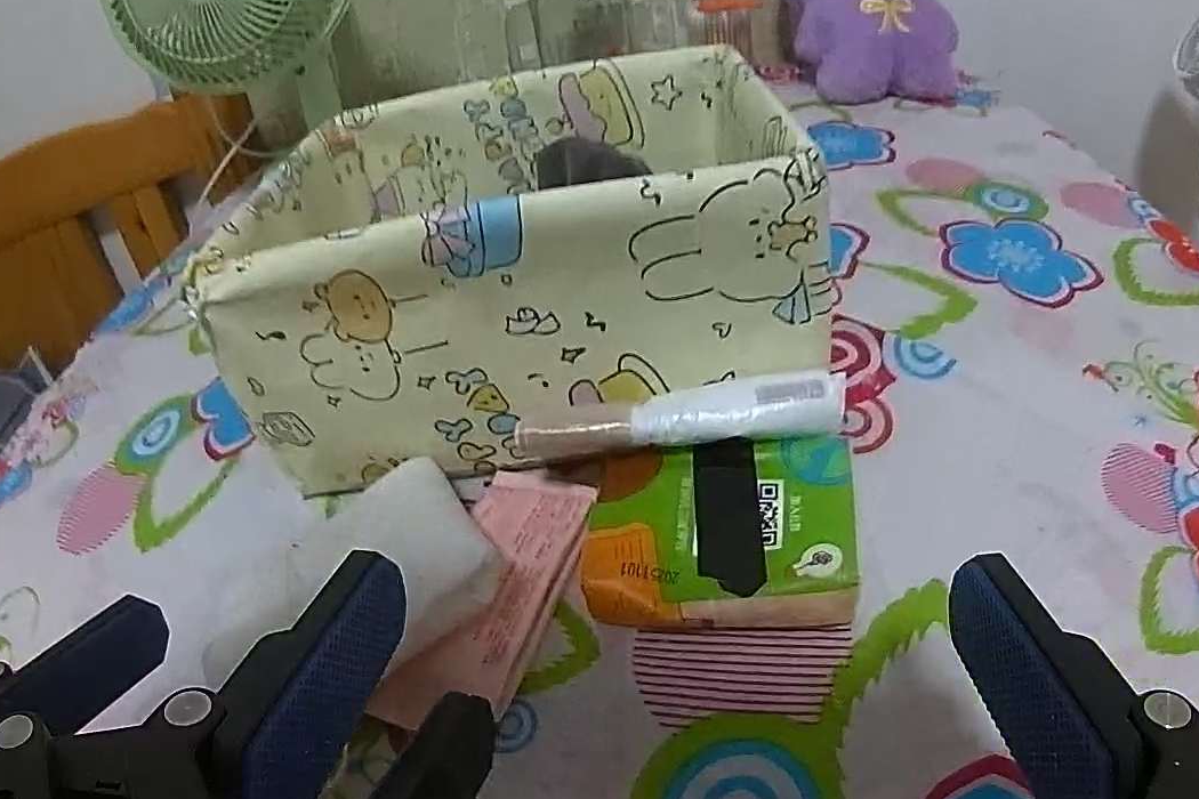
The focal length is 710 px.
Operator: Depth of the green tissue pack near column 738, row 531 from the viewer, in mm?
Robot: roughly 178 millimetres
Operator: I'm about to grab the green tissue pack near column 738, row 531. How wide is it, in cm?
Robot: roughly 7.0 centimetres
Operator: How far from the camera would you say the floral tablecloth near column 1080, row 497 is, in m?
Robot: roughly 0.192 metres
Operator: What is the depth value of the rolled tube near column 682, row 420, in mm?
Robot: roughly 193 millimetres
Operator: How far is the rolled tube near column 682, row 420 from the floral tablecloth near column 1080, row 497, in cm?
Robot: roughly 12.8 centimetres
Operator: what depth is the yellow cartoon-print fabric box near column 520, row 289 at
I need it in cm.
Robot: roughly 18.8 centimetres
